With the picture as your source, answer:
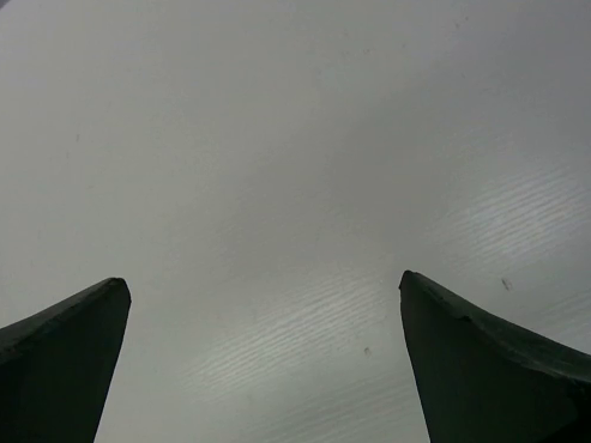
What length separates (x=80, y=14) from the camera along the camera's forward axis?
0.44m

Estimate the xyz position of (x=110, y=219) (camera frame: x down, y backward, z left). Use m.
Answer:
(-0.002, -0.391, 0.155)

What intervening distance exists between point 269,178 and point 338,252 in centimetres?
7.4

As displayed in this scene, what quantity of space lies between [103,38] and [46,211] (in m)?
0.17

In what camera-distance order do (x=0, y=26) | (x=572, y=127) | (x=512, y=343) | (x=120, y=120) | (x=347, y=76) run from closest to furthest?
(x=512, y=343), (x=572, y=127), (x=347, y=76), (x=120, y=120), (x=0, y=26)

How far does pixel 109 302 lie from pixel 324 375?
0.662ft

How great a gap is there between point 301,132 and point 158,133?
0.412ft

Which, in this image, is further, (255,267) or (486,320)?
(255,267)

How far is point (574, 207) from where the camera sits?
0.26 meters

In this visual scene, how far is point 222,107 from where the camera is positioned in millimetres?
361

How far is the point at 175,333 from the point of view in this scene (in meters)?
0.35

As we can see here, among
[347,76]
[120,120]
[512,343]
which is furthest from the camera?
[120,120]

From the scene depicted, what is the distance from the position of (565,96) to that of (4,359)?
0.965ft

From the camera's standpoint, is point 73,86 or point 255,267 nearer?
point 255,267

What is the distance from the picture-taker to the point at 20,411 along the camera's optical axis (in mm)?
86

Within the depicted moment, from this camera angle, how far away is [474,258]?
279 millimetres

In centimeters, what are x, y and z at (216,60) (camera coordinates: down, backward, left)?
(-12.6, -36.9, 6.2)

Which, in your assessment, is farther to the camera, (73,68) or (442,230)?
(73,68)

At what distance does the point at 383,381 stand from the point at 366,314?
4.2 cm

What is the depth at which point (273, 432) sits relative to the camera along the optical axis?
1.025 feet

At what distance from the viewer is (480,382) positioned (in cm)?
9.2

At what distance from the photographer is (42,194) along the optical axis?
0.43 m

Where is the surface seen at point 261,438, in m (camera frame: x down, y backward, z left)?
(0.146, -0.315, 0.023)
